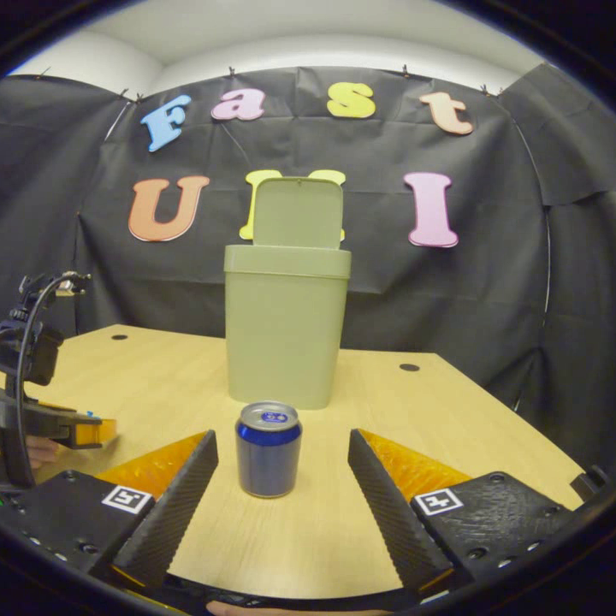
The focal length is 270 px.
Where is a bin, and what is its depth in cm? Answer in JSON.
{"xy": [287, 334], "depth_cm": 42.6}
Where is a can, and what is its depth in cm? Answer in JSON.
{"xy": [269, 448], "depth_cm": 21.1}
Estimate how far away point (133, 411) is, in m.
0.378
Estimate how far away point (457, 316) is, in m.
0.767
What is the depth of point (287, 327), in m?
0.423
